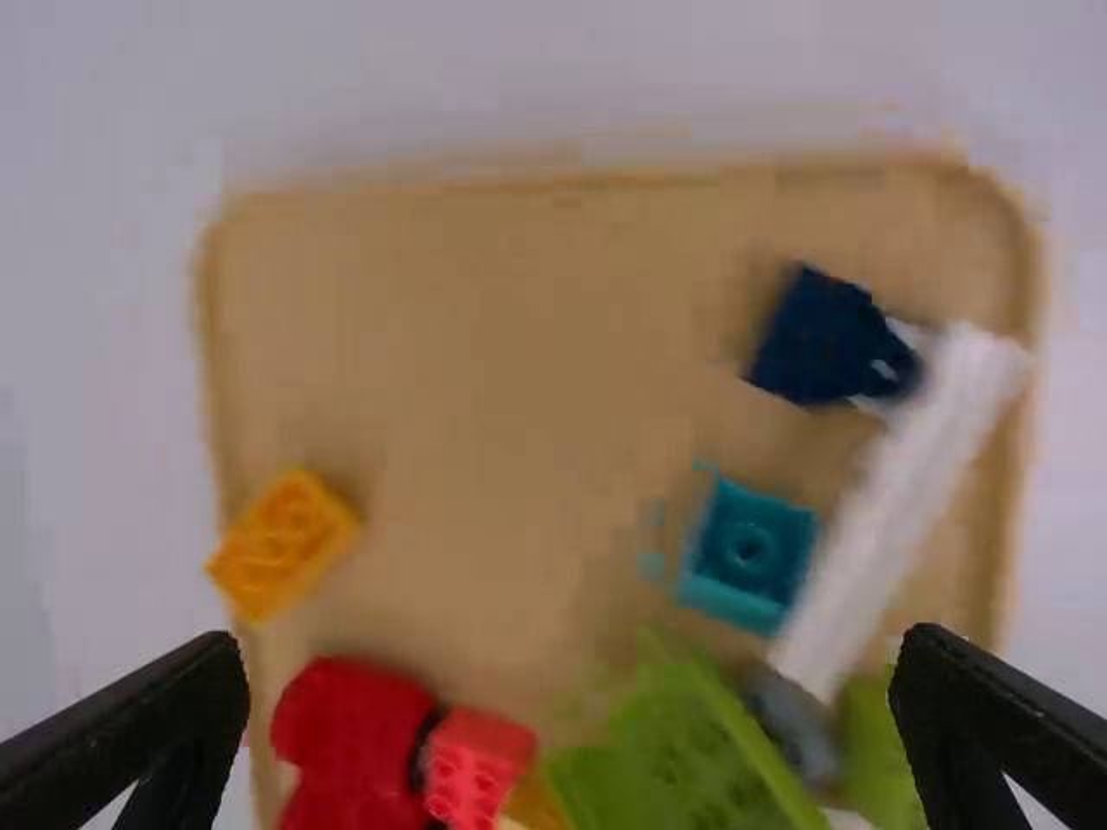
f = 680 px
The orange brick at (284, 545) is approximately 3.8 cm in width.
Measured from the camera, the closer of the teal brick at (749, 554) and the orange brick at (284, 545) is the teal brick.
